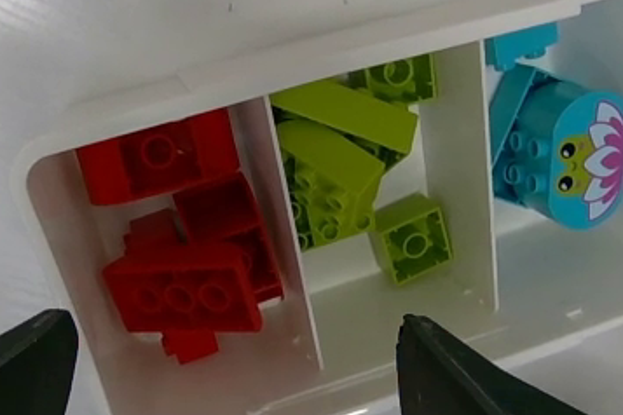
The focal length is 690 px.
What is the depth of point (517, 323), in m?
0.304
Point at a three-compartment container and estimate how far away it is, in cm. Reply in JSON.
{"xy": [529, 285], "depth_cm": 32.7}
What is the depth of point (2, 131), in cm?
29.2
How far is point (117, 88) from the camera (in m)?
0.296
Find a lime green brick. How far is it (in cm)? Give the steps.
Location: (410, 238)
Edges: (395, 203), (426, 273)
Size in pixels = √((426 − 395)² + (273 − 203)²) = 77 px
True size ≈ 3.8 cm
Distance from the camera = focal length × true size / size in pixels = 690 × 3.8 / 77 = 34.1 cm
